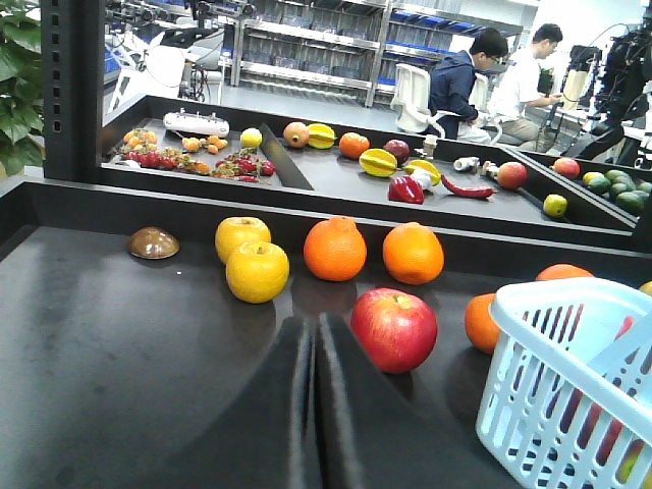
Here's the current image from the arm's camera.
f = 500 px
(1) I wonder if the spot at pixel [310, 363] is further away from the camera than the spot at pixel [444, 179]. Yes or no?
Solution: no
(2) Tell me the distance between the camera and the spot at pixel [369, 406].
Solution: about 0.079 meters
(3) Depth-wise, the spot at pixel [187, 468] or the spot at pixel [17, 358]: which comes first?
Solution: the spot at pixel [187, 468]
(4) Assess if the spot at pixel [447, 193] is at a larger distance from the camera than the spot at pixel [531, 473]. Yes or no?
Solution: yes
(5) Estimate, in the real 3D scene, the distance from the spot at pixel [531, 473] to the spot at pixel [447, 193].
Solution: about 0.968 meters
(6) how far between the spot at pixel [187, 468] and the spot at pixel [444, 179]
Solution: about 1.301 meters
